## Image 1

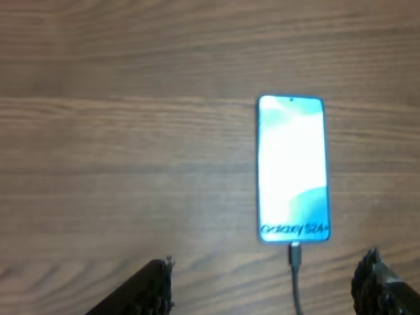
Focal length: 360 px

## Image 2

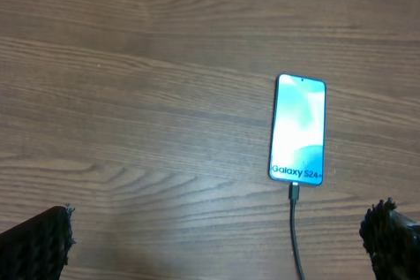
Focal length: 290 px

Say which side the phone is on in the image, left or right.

right

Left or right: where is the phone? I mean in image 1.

right

